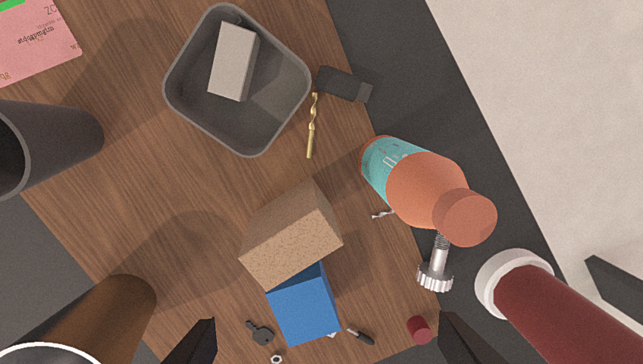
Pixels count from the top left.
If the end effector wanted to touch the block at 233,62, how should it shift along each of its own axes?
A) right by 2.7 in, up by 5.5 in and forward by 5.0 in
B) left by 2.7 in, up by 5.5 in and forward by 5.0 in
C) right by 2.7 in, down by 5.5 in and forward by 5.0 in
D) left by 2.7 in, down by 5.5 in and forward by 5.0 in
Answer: B)
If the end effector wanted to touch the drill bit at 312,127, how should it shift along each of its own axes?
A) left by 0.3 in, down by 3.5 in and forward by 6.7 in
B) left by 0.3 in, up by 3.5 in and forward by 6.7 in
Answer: B)
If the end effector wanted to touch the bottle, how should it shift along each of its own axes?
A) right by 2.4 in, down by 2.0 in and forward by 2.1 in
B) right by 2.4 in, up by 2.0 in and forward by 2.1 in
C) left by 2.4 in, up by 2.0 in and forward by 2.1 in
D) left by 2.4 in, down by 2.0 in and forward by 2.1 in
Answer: B)
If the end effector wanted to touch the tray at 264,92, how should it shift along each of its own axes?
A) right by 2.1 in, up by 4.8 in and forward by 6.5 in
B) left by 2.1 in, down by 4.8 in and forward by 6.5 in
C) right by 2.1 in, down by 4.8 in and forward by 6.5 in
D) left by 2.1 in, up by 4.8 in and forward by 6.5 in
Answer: D)
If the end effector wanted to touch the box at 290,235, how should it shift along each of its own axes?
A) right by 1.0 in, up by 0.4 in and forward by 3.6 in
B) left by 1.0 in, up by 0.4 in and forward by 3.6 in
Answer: B)
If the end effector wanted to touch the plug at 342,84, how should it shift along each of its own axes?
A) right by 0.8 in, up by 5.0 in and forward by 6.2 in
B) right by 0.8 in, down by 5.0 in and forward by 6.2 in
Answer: A)
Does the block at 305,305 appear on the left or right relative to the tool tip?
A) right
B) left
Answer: B)
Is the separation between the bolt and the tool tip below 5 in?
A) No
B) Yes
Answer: A)
